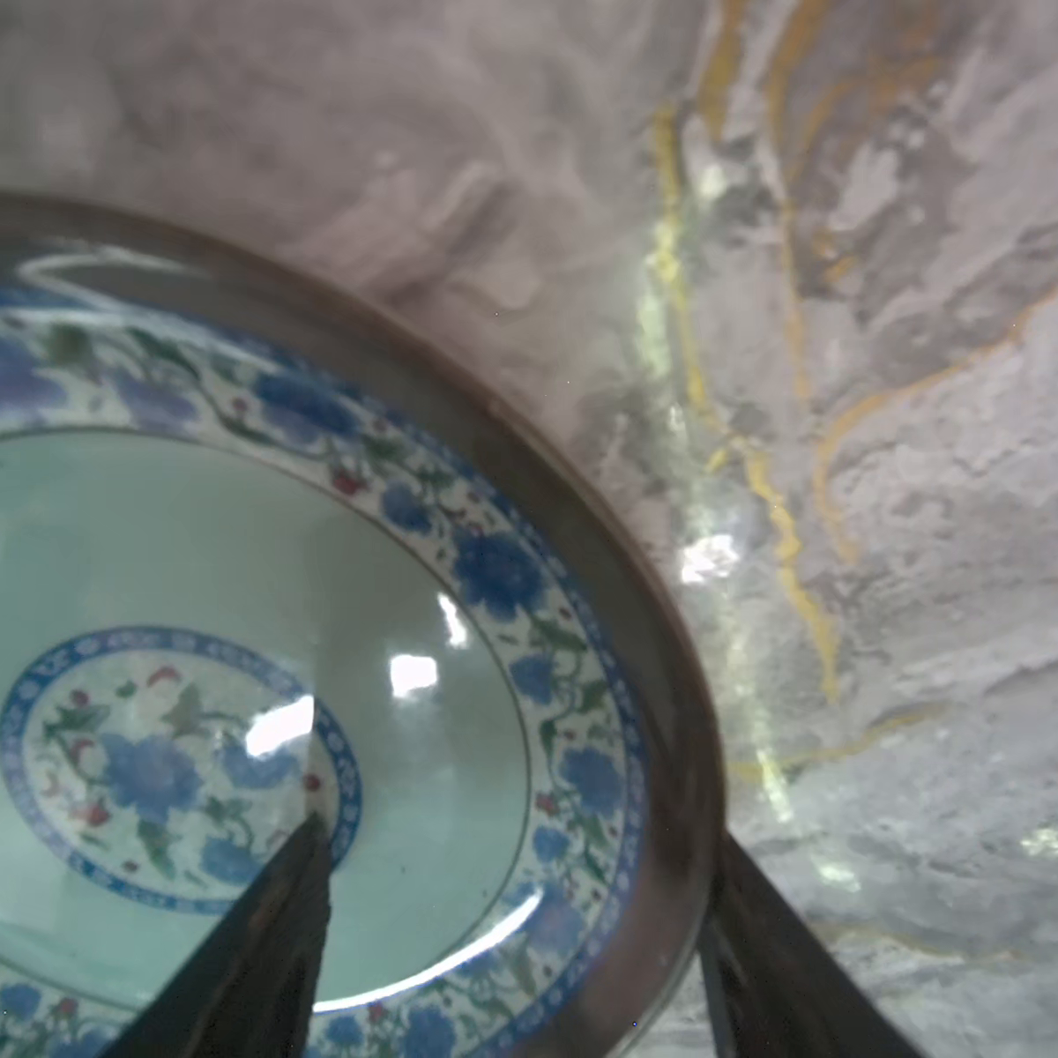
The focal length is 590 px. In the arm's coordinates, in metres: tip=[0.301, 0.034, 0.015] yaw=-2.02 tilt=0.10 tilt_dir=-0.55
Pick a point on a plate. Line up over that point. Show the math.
Plate: pixel (92, 597)
Spot straight below the gripper: (504, 850)
Offset right in the picture ~ -0.059 m
Offset up in the picture ~ 0.042 m
Picture right, in the arm's axes = (cos(yaw), sin(yaw)) = (cos(-2.02), sin(-2.02)) = (-0.434, -0.901)
Picture up, in the arm's axes = (-sin(yaw), cos(yaw)) = (0.901, -0.434)
Move = offset right * picture right + offset up * picture up = -0.059 * (-0.434, -0.901) + 0.042 * (0.901, -0.434) = (0.063, 0.035) m
Target = tip + move = (0.301, 0.034) + (0.063, 0.035) = (0.364, 0.069) m
Distance to move = sqrt(0.063**2 + 0.035**2) = 0.072 m
Lined up to begin with (within 0.02 m)? 0.072 >= 0.02, so no
